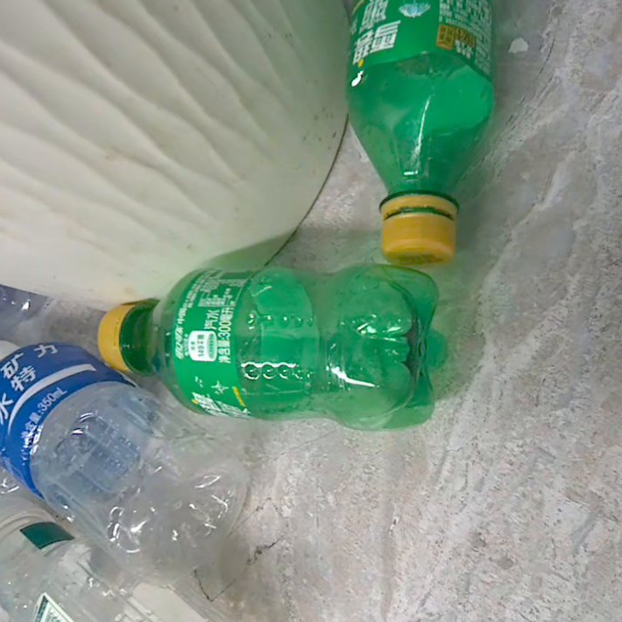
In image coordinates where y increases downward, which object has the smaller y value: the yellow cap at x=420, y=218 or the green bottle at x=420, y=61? The green bottle.
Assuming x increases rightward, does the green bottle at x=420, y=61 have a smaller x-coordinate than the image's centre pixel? No.
